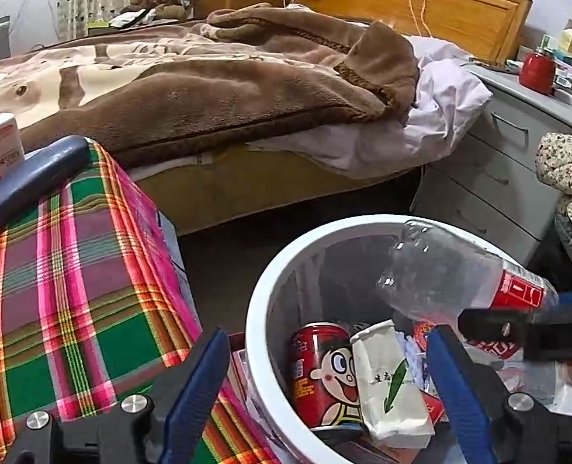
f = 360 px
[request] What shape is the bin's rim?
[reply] Round, like a ring
[request] Which is farther out, the white paper packet located at 390,394 or the spot located at 34,184?
[reply] spot located at 34,184
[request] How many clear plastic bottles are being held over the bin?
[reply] There is one clear plastic bottle over the bin.
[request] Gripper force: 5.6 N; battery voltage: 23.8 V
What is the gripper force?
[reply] The gripper force is 5.6 N.
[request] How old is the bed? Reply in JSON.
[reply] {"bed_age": null, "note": "can't tell from the photo"}
[request] the spot at pixel 494,104 or the white trash bin located at 270,389 nearer to camera
[reply] white trash bin located at 270,389
[request] What distance is the red cartoon-face can located at 326,377 from the camera at? Use centimeters. Just the number.
[reply] 23.0
[request] Length of the straight line joining the spot located at 34,184 and the white paper packet located at 390,394? Use centimeters. Just the number.
[reply] 36.4
